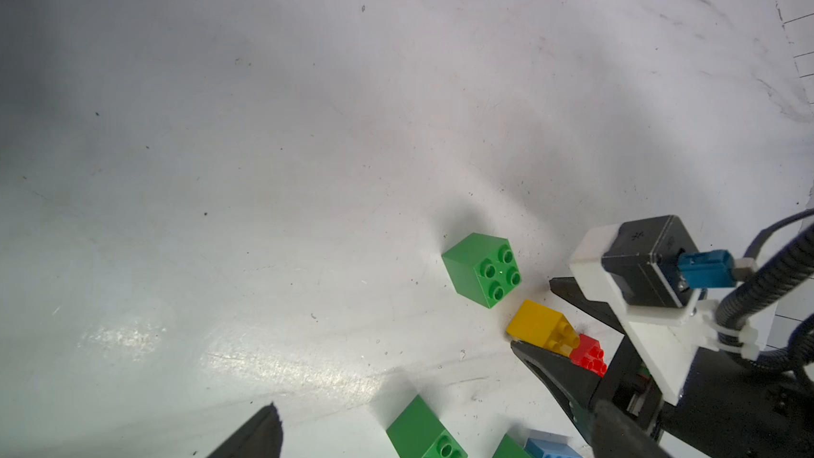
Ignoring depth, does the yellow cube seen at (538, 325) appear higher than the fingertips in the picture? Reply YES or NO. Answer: YES.
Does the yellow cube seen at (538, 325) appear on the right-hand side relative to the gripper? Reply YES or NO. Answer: YES
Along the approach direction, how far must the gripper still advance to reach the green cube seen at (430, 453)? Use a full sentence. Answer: The forward offset of the green cube seen at (430, 453) from the gripper's fingertips along the approach axis is 5.7 cm.
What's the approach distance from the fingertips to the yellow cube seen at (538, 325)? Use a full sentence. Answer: Projected onto the approach axis, the distance from the fingertips to the yellow cube seen at (538, 325) comes to 13.3 cm.
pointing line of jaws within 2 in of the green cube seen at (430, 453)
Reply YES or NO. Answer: NO
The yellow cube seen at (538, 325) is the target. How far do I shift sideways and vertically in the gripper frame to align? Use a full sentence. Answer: It's 9.1 cm right and 8.5 cm down in the gripper's frame.
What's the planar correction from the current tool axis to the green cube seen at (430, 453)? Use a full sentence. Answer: It's 0.5 cm right and 11.1 cm down in the gripper's frame.
